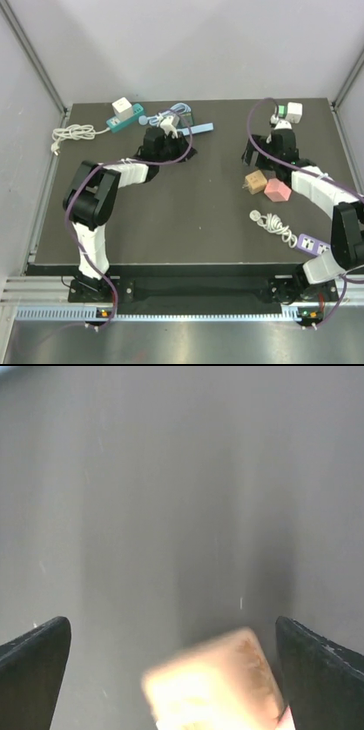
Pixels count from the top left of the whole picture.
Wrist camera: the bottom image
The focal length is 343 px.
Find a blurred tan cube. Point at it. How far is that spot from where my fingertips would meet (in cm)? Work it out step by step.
Where the fingertips would meet: pixel (172, 624), depth ≈ 14.9 cm
Blurred tan cube: pixel (212, 698), depth ≈ 18.0 cm
Forward = object depth - fingertip depth = 18.0 - 14.9 = 3.1 cm
Right of the fingertips ≈ 2.1 cm
Down from the fingertips ≈ 4.4 cm
Distance = √(forward² + right² + down²) = √(3.1² + 2.1² + 4.4²) = 5.8 cm
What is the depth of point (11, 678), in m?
0.096
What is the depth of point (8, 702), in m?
0.094
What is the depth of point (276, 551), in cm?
23.2
